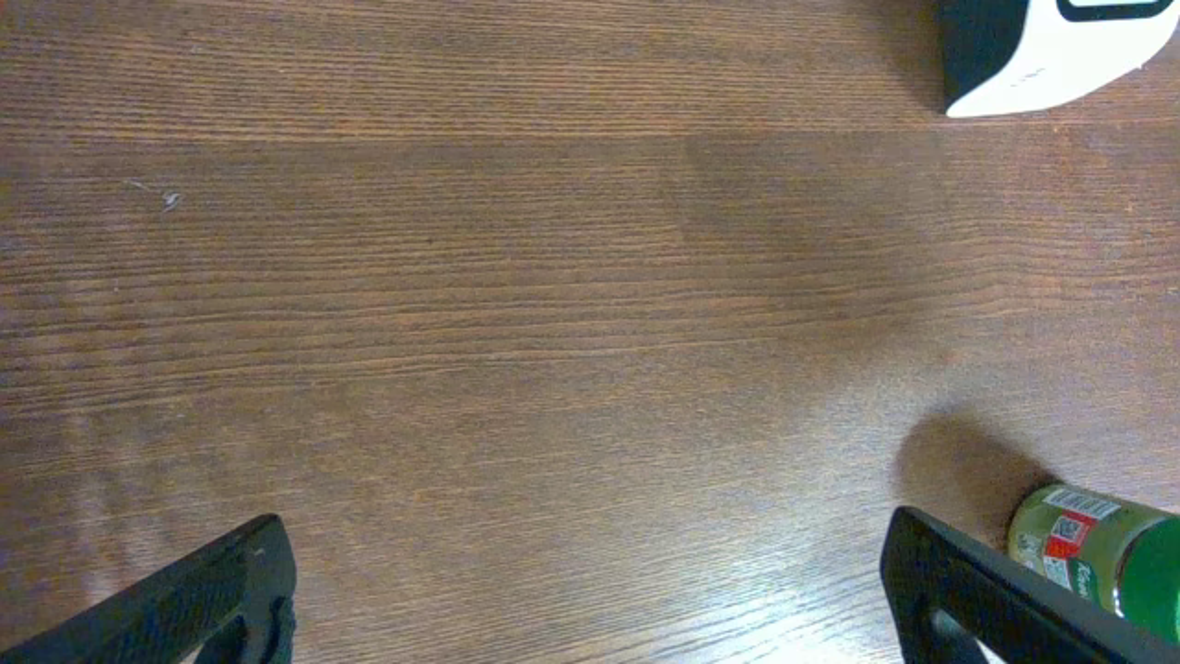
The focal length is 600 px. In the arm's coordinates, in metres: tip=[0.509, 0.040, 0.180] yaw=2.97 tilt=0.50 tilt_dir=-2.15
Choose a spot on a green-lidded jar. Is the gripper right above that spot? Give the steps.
Green-lidded jar: pixel (1096, 541)
Spot straight below the gripper: (501, 406)
Gap right in the picture ~ 0.294 m
Gap up in the picture ~ -0.068 m
Picture right, in the arm's axes = (cos(yaw), sin(yaw)) = (cos(2.97), sin(2.97)) = (-0.985, 0.171)
Picture up, in the arm's axes = (-sin(yaw), cos(yaw)) = (-0.171, -0.985)
Move = gap right * picture right + gap up * picture up = 0.294 * (-0.985, 0.171) + (-0.068) * (-0.171, -0.985) = (-0.278, 0.117) m
New position = tip + move = (0.509, 0.040) + (-0.278, 0.117) = (0.231, 0.157) m
Distance to move = sqrt((-0.278)**2 + 0.117**2) = 0.302 m
Lined up (within 0.02 m)? 0.302 >= 0.02, so no
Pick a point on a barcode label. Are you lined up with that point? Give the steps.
Barcode label: pixel (1062, 498)
Spot straight below the gripper: (501, 406)
Gap right in the picture ~ 0.309 m
Gap up in the picture ~ -0.055 m
Picture right, in the arm's axes = (cos(yaw), sin(yaw)) = (cos(2.97), sin(2.97)) = (-0.985, 0.171)
Picture up, in the arm's axes = (-sin(yaw), cos(yaw)) = (-0.171, -0.985)
Move = gap right * picture right + gap up * picture up = 0.309 * (-0.985, 0.171) + (-0.055) * (-0.171, -0.985) = (-0.295, 0.107) m
New position = tip + move = (0.509, 0.040) + (-0.295, 0.107) = (0.214, 0.147) m
Distance to move = sqrt((-0.295)**2 + 0.107**2) = 0.314 m
Lined up (within 0.02 m)? 0.314 >= 0.02, so no
